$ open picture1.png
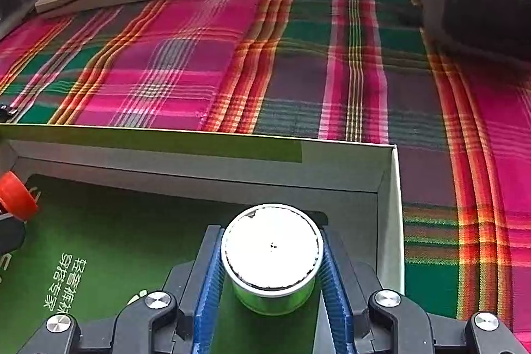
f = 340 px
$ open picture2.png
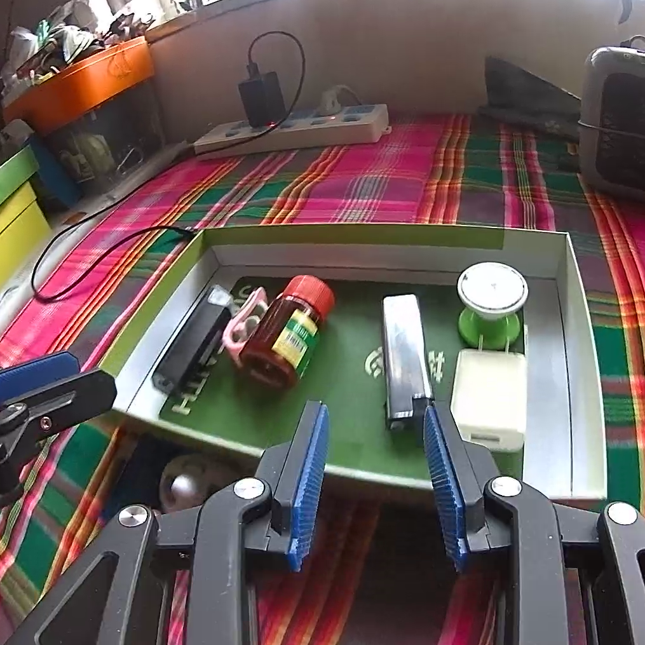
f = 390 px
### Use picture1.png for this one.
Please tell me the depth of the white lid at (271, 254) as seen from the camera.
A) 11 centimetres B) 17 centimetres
A) 11 centimetres

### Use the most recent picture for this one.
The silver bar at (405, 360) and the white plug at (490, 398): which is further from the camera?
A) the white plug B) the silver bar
B) the silver bar

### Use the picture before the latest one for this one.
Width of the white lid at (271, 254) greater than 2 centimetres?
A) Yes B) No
A) Yes

